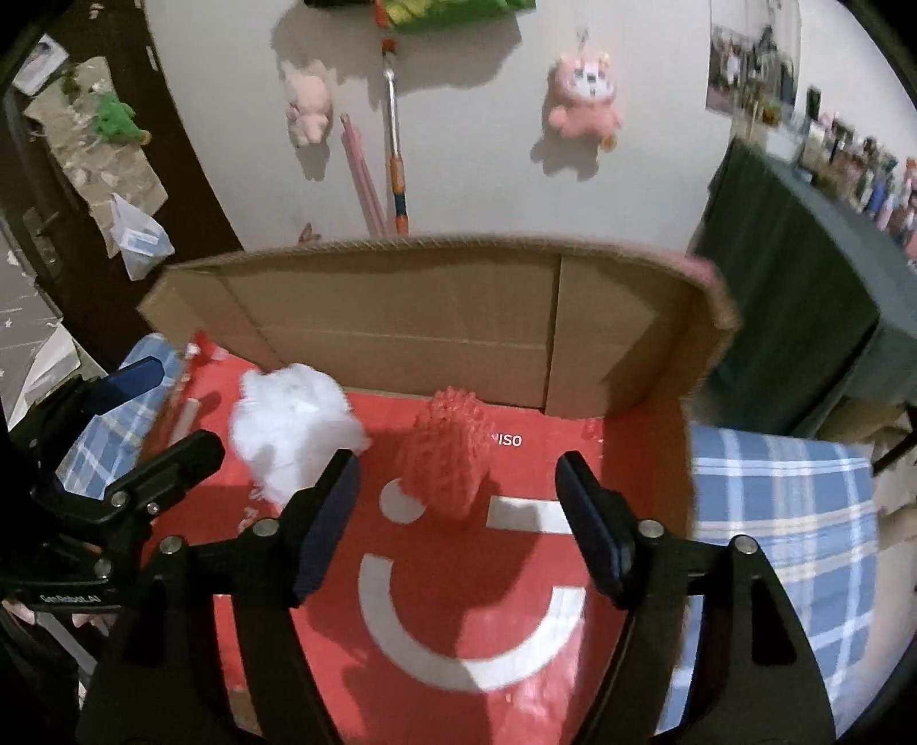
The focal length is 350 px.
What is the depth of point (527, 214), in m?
0.999
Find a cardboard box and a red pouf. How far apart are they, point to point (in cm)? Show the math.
Cardboard box: pixel (571, 329), depth: about 17.3 cm
Red pouf: pixel (447, 449), depth: about 18.1 cm
Offset in the image plane: about 8.9 cm
Depth offset = 18.1 - 17.3 = 0.8 cm
Distance = sqrt(offset in the image plane^2 + depth offset^2) = sqrt(8.9^2 + 0.8^2) = 8.9 cm
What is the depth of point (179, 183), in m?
0.931
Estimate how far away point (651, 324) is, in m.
0.156
